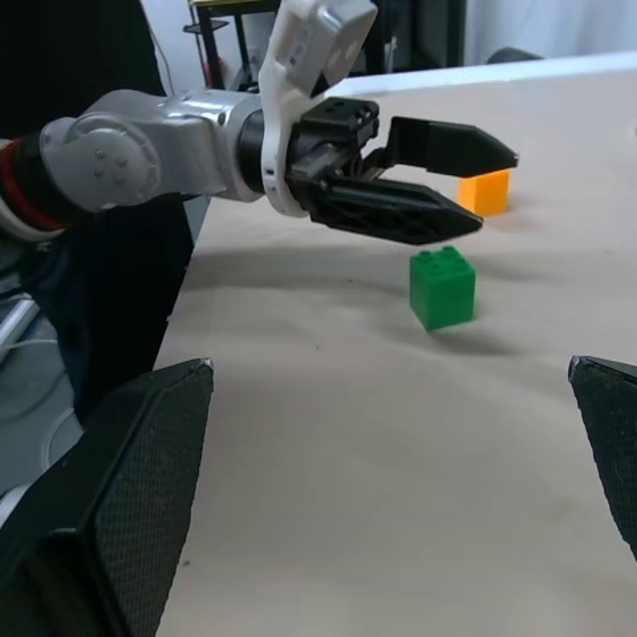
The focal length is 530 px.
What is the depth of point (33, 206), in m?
0.31
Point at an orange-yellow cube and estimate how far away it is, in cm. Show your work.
Position in the image: (485, 193)
Endpoints: (458, 193), (508, 193)
Apparent size = 508 - 458 = 50 px
Physical size ≈ 4.0 cm
Distance from the camera = focal length * physical size / apparent size = 530 * 4.0 / 50 = 42.4 cm
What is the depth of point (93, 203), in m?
0.31
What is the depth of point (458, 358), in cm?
28.8
